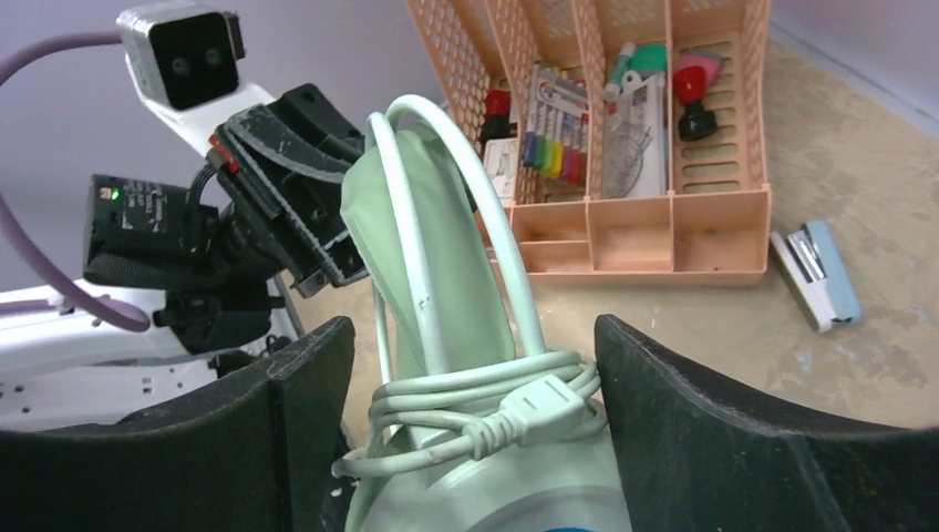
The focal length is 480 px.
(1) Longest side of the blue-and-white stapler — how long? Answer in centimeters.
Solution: 9.4
